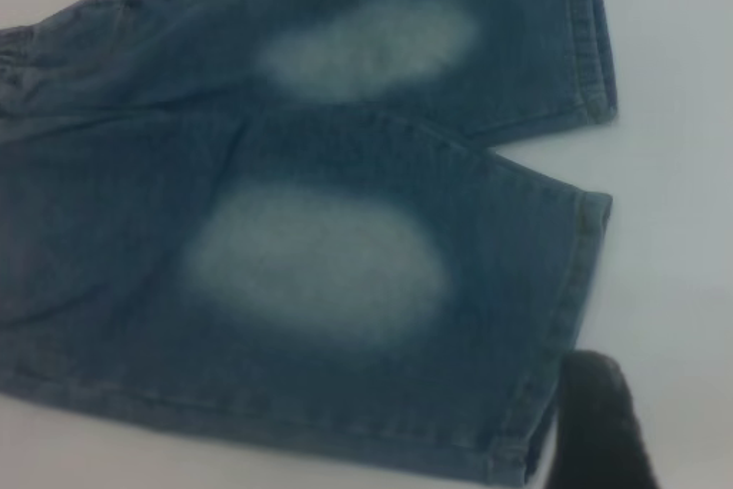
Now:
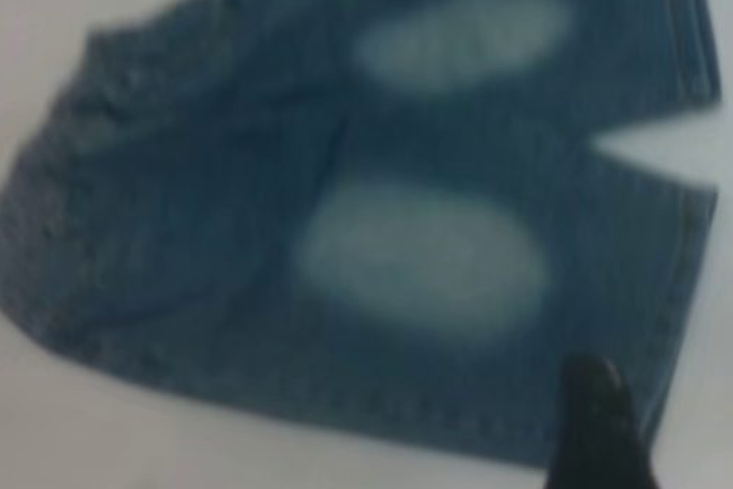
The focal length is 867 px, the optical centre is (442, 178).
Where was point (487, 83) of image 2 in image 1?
[392, 92]
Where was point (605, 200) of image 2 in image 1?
[504, 207]
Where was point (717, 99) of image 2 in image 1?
[614, 113]
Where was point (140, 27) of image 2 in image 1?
[36, 29]
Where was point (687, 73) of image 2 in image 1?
[587, 86]
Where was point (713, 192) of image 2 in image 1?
[608, 198]
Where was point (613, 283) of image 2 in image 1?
[510, 287]
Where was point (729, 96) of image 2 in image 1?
[625, 109]
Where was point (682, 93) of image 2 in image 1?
[580, 106]
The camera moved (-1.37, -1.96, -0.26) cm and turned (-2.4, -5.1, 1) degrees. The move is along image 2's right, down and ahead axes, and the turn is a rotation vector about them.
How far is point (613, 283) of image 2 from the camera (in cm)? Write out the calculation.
Same point in image 1: (510, 287)
Lens distortion: small
Without the rotation = (510, 287) rotated by (2.4, 5.1, -1) degrees = (590, 249)
Parallax in y = 249 − 283 = -34 px
Pixels from centre = 249 − 178 = 71 px
Depth = (focal length × move down − pixels from centre × move ahead) ÷ parallax = (867 × (-1.96) − 71 × (-0.26)) ÷ (-34) = (-1699.32 − (-18.46)) ÷ (-34) = -1680.86 ÷ (-34) = 49.4 cm
